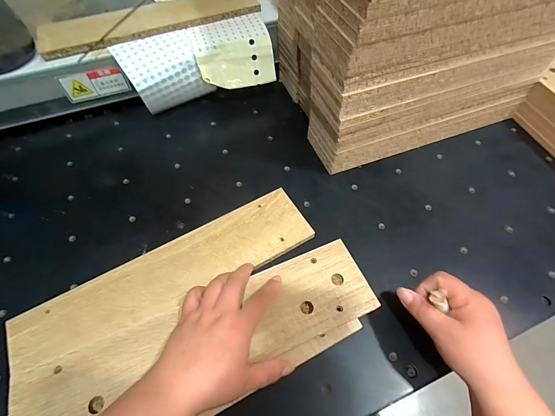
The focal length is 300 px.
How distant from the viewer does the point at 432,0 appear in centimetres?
29.8

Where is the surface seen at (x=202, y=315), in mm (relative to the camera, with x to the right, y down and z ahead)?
(-74, 106, 295)

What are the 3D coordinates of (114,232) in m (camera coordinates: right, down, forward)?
(-0.228, 0.034, 0.417)

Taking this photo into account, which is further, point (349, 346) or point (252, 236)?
point (252, 236)

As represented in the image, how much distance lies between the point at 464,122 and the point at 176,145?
1.614 feet

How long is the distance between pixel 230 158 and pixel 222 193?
7.1cm

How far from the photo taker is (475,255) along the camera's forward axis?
40.6 cm

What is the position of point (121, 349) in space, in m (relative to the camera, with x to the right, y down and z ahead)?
(-0.159, 0.144, 0.306)

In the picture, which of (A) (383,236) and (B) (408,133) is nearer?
(A) (383,236)

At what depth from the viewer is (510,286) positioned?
1.252ft

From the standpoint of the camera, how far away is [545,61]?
17.58 inches

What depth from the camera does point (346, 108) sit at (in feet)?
1.235

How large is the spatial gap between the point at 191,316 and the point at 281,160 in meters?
0.288

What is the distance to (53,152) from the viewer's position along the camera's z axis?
0.485 meters

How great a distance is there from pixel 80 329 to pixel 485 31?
59.6cm

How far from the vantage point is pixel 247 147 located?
509mm

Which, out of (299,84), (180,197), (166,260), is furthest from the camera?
(299,84)

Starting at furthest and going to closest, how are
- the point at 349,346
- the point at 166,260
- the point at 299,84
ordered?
the point at 299,84
the point at 166,260
the point at 349,346

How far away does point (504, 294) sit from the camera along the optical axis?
14.74 inches

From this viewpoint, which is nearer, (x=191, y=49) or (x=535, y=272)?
(x=535, y=272)

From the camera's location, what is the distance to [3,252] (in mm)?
402

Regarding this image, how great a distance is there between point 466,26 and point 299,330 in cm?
39.6

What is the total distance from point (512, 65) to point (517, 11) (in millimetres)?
96
